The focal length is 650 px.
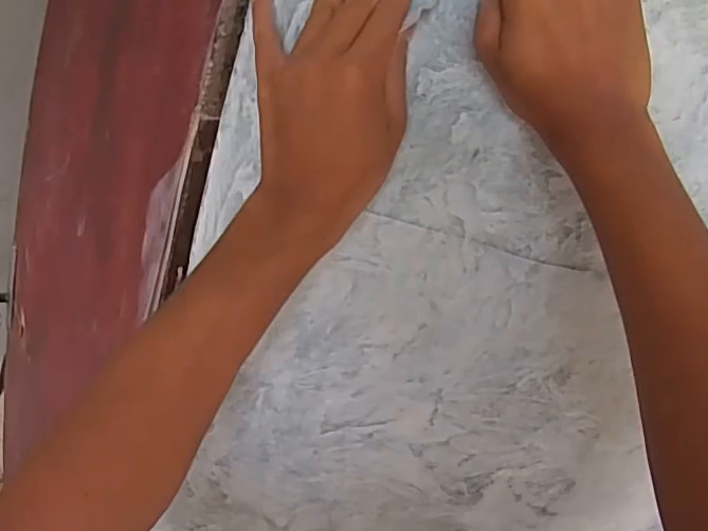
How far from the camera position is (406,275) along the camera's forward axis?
0.40 meters

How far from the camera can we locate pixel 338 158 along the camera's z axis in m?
0.33

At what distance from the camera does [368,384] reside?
433 millimetres

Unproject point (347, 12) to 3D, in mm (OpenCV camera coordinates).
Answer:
(-1, -137, 333)

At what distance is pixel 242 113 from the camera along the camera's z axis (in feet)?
1.32

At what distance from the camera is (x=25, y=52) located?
1.35 metres

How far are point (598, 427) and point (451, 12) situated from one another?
267mm

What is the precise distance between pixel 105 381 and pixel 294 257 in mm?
116

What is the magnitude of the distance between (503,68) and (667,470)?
0.659 ft

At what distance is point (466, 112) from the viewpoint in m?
0.36

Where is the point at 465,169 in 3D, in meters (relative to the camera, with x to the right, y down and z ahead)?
(0.064, -0.055, 0.368)

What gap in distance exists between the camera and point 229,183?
418mm

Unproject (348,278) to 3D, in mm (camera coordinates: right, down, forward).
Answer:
(-4, 9, 414)

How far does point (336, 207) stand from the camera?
13.46 inches

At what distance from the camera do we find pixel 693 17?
300 mm
